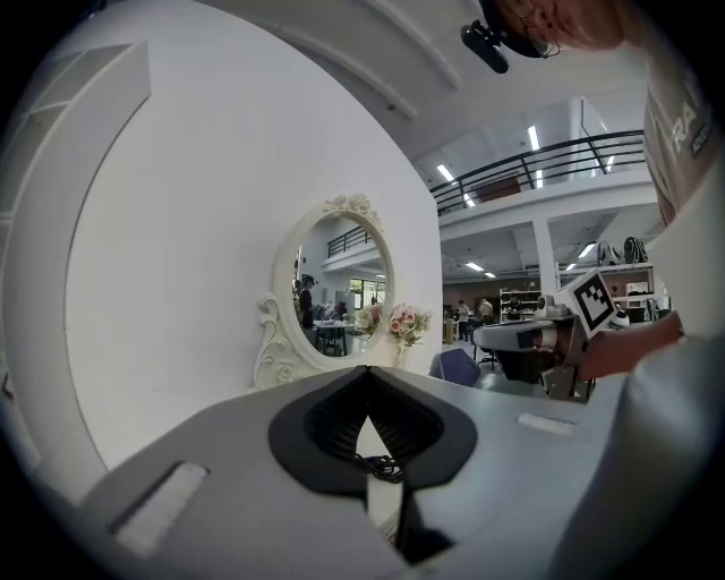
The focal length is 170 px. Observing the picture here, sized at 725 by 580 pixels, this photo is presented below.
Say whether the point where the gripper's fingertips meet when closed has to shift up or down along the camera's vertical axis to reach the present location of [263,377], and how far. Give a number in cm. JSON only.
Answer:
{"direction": "down", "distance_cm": 21.5}

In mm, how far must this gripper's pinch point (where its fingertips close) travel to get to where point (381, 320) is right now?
674

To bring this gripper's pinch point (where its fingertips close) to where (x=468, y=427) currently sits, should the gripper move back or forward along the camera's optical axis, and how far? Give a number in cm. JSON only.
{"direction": "back", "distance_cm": 6.8}

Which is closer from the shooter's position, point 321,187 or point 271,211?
point 271,211

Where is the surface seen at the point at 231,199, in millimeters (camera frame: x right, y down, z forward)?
(-412, -267, 414)

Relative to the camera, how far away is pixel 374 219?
713 mm

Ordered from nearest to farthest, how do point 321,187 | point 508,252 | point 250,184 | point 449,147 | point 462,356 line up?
point 250,184 → point 321,187 → point 462,356 → point 449,147 → point 508,252

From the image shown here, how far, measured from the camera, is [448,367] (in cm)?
107.5

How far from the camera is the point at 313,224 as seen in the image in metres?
0.545

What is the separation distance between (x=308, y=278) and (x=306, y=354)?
25.2cm

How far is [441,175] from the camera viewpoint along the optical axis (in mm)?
4166

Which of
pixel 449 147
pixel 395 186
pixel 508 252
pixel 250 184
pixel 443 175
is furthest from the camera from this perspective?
pixel 508 252

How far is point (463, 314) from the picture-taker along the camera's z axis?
6037 millimetres

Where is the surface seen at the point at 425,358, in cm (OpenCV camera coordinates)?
(40.0, 48.4, 106.3)

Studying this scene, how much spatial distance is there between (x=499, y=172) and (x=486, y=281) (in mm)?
4882

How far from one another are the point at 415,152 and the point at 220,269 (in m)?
5.295

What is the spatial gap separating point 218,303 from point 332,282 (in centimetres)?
38.5

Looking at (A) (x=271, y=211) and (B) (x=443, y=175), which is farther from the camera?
(B) (x=443, y=175)

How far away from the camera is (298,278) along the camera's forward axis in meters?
0.538

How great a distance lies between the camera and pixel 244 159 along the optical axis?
425 mm

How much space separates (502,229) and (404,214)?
2961 mm

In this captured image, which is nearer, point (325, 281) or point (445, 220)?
point (325, 281)

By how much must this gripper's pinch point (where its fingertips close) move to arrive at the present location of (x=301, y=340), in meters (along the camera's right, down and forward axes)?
(-0.208, 0.117, 0.396)

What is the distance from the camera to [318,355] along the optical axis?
544 millimetres

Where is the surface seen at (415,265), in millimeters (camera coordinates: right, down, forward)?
(300, -127, 1009)

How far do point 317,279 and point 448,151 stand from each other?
5.088 meters

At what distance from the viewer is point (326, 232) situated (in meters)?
0.622
